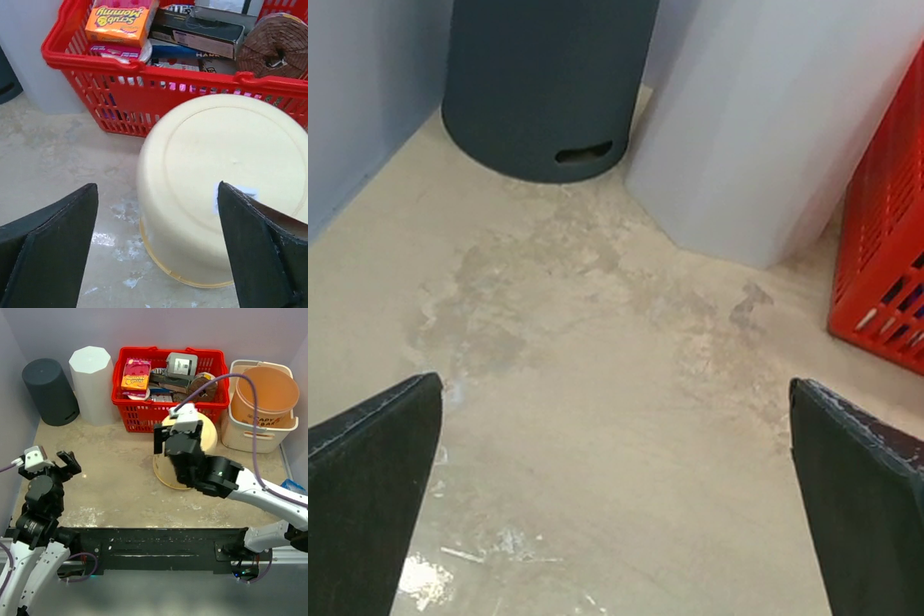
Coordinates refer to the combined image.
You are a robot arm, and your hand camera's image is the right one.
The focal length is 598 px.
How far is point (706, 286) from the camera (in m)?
0.537
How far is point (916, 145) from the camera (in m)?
0.446
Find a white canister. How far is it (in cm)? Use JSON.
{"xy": [790, 90], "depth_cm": 43.5}
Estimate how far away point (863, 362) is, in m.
0.532
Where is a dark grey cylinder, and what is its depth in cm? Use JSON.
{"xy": [553, 45], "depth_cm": 46.2}
